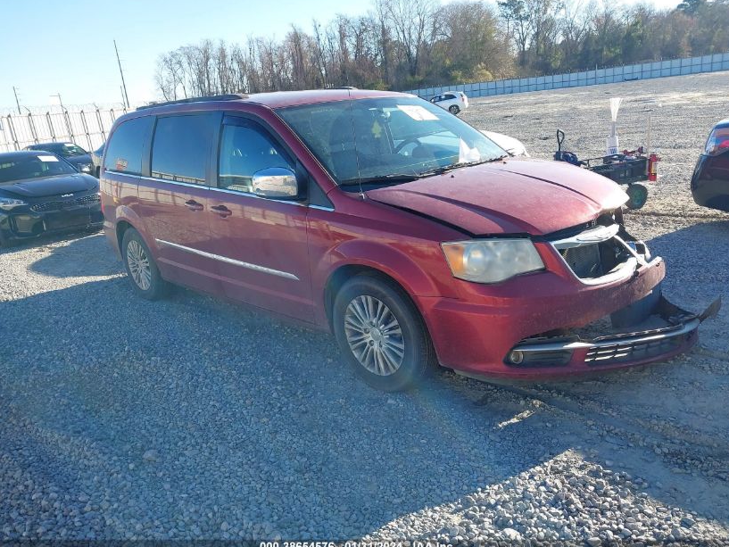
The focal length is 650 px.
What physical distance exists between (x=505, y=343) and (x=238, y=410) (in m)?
1.80

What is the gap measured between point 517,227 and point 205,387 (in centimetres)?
246

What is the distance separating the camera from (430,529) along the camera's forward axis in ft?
9.65

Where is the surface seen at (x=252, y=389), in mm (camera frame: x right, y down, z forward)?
(-785, 810, 4525)

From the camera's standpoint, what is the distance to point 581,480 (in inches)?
126

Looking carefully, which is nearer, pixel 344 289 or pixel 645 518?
pixel 645 518

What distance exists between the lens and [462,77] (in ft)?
256

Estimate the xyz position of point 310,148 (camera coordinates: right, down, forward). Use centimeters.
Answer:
(-37, -87, 453)

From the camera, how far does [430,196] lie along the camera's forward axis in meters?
4.06

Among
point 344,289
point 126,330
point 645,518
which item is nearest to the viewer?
point 645,518

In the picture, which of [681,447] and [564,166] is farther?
[564,166]

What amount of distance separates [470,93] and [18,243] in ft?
179

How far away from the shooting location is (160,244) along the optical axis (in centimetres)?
615

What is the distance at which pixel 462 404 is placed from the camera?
404 cm

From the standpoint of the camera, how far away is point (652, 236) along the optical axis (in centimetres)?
753

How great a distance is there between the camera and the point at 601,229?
400 centimetres

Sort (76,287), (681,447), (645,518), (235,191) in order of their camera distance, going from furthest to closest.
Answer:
(76,287)
(235,191)
(681,447)
(645,518)

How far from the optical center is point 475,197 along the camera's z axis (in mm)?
4006

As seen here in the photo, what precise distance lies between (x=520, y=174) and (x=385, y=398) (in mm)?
1787

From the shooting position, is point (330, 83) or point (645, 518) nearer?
point (645, 518)

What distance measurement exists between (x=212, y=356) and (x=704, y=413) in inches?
137

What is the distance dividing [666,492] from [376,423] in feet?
5.28

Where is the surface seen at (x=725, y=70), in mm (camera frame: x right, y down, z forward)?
(30864, -17380, 55480)
